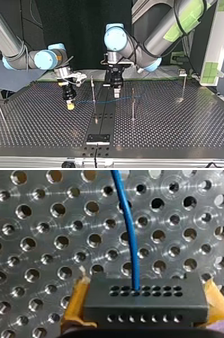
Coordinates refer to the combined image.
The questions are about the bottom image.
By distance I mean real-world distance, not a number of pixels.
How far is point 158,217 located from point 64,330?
107mm

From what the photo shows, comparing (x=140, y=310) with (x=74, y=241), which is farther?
(x=74, y=241)

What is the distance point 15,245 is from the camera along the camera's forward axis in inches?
8.37

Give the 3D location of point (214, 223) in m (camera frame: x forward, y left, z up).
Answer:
(0.208, -0.064, 0.019)

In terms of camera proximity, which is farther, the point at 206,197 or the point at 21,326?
the point at 21,326

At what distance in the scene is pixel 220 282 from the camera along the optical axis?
8.65 inches

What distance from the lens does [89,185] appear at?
202 mm

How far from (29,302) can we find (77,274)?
0.04 meters

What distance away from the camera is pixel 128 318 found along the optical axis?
121 mm

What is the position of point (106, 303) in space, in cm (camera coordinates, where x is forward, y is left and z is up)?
(12.1, 0.2, -1.8)

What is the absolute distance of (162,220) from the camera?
208 mm

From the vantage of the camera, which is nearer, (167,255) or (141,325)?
(141,325)

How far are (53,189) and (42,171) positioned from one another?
0.039 ft

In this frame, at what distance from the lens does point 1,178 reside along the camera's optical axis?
0.20 m

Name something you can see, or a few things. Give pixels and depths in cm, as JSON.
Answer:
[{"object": "connector", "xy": [145, 294], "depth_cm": 12.7}]

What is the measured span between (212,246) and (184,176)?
0.159 ft

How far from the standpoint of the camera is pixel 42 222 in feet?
0.69

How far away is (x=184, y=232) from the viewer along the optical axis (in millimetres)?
212
